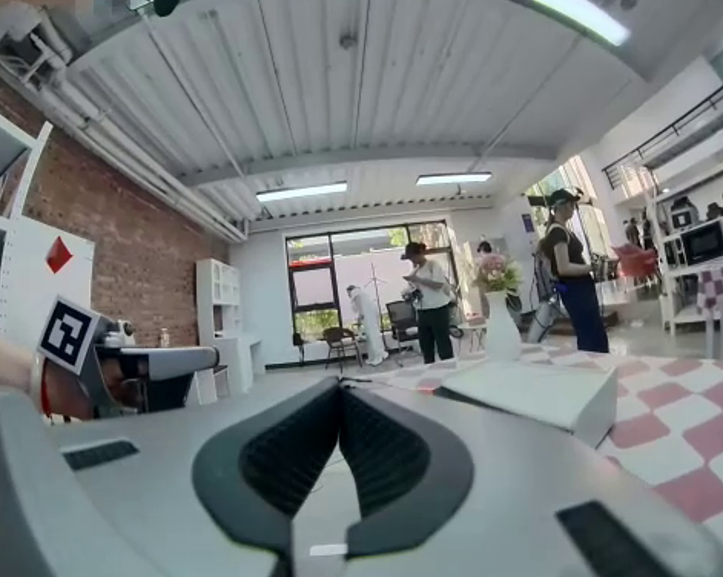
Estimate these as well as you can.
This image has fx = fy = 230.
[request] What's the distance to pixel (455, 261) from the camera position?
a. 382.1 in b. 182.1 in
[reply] b. 182.1 in
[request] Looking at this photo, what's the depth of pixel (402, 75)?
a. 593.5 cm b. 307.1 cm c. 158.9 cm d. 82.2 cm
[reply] c. 158.9 cm
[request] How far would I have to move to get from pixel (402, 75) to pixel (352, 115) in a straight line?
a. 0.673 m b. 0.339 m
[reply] a. 0.673 m
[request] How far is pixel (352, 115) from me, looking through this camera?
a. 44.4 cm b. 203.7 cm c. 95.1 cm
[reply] b. 203.7 cm
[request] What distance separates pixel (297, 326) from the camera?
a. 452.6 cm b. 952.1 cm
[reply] a. 452.6 cm
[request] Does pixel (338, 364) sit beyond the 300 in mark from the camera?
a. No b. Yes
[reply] a. No
